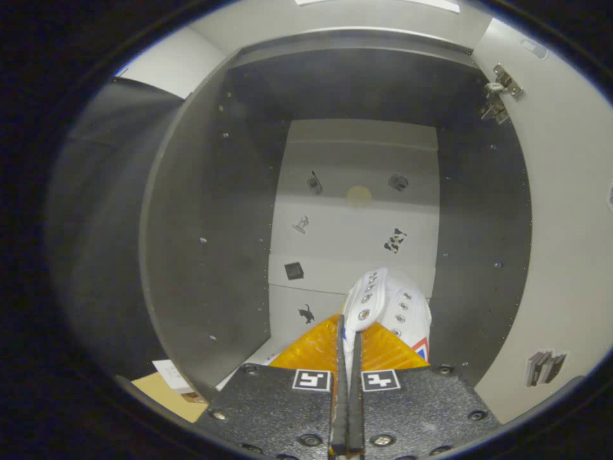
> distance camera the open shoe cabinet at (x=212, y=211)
Roughly 10 in.
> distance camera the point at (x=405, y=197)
Roughly 15 in.
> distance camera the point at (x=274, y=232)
Roughly 17 in.
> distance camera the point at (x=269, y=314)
Roughly 17 in.
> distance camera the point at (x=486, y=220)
Roughly 7 in.
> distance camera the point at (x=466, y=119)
Roughly 8 in.
